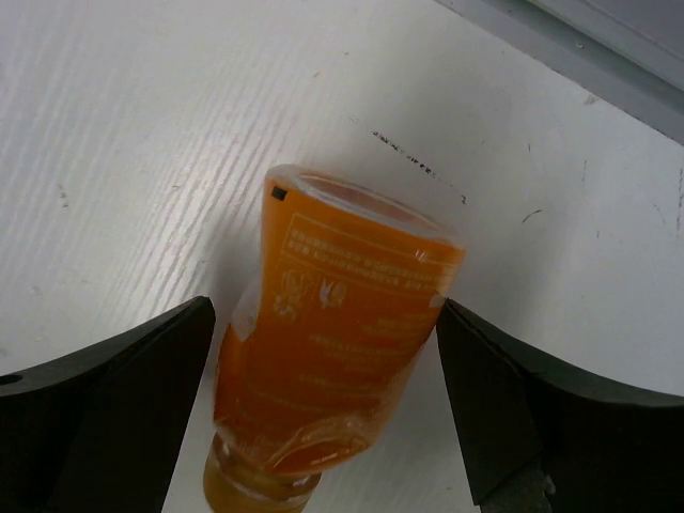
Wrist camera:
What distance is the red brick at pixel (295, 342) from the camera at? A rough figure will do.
This image doesn't seem to have a red brick in it.
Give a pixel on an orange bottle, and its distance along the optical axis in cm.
(331, 331), 10 centimeters
